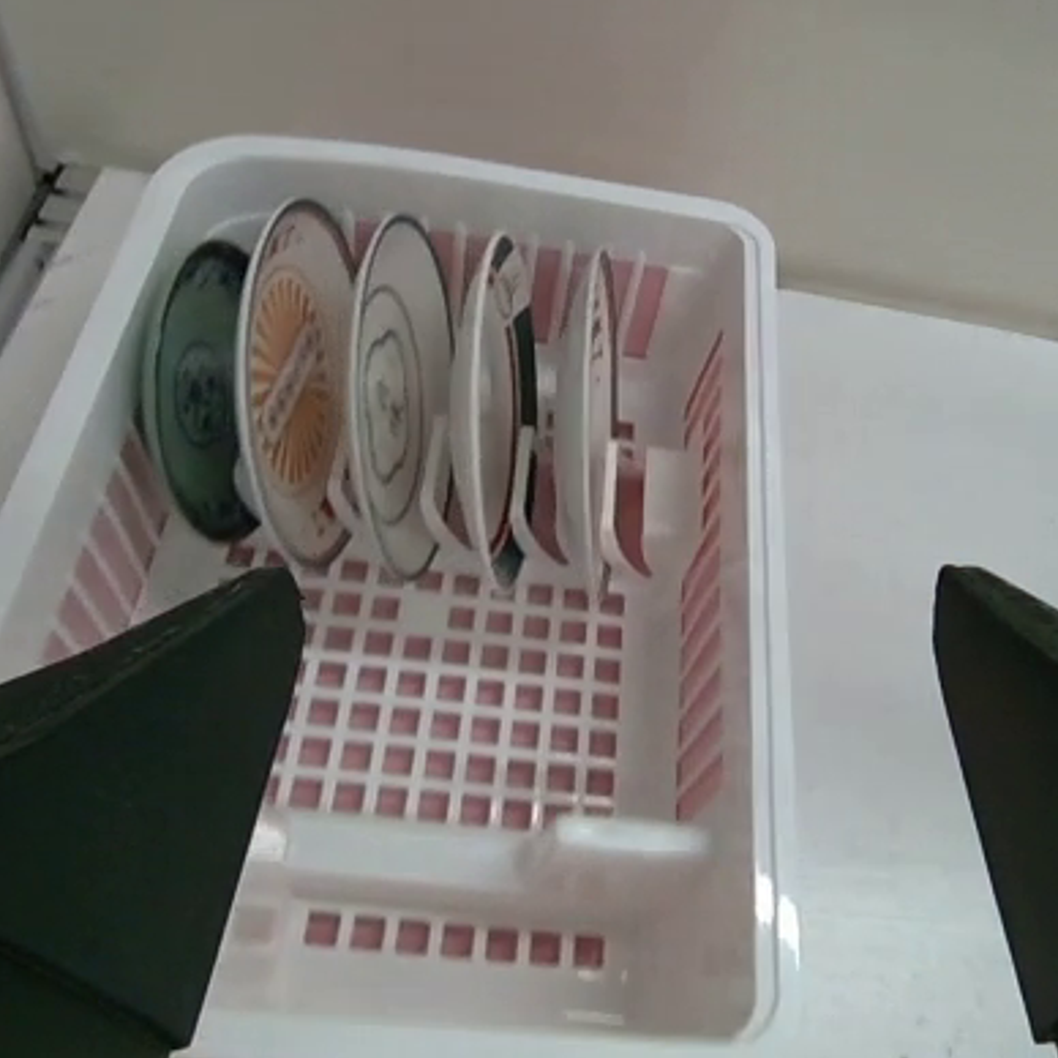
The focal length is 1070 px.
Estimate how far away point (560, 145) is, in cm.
68.6
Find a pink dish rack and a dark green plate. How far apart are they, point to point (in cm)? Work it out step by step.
Pink dish rack: at (519, 879), depth ~ 47.2 cm
Dark green plate: at (192, 334), depth ~ 48.8 cm
Gap in the image plane ~ 28.8 cm
Depth gap = 48.8 - 47.2 = 1.6 cm
Distance = sqrt(gap in the image plane**2 + depth gap**2) = sqrt(28.8**2 + 1.6**2) = 28.8 cm
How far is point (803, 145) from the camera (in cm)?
67.4
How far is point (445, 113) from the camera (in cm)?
67.2
